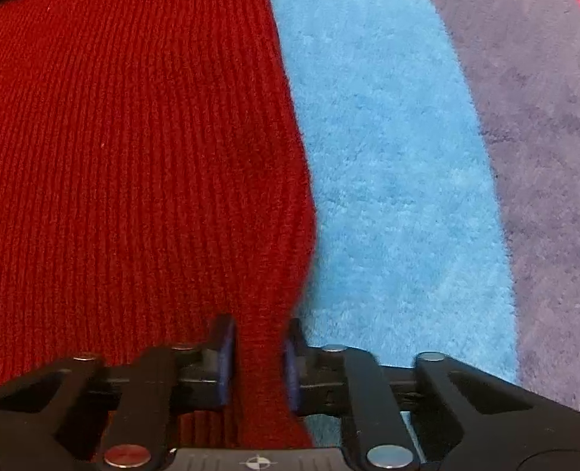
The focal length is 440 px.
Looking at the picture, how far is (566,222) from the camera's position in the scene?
0.180 metres

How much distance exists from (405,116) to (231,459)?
0.609 ft

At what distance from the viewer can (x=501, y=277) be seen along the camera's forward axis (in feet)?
0.569

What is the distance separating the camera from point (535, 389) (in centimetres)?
15.5

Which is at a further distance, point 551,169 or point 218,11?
point 218,11

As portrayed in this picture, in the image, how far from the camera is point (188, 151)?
0.190m

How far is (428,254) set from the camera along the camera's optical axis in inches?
7.09

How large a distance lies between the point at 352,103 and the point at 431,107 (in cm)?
4.0

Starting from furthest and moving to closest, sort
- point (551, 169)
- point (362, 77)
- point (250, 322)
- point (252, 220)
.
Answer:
point (362, 77) → point (551, 169) → point (252, 220) → point (250, 322)

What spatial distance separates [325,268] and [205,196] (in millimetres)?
56

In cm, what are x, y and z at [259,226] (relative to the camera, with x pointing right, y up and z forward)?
(-1.1, 0.3, 16.5)

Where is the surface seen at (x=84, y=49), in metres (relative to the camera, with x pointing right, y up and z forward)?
(-0.124, 0.113, 0.234)

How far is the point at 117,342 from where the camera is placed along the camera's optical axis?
0.147 m

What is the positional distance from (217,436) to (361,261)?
89 mm

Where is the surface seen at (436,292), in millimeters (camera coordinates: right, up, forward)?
(59, -23, 173)

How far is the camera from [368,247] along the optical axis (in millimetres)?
183

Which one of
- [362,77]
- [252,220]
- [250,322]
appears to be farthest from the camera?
[362,77]

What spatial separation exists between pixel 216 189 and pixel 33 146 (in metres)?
0.111

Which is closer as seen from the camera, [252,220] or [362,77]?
[252,220]

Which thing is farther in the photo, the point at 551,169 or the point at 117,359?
the point at 551,169

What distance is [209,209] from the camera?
171 mm

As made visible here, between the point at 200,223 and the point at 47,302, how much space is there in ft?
0.227

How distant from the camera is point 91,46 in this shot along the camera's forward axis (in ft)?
0.769
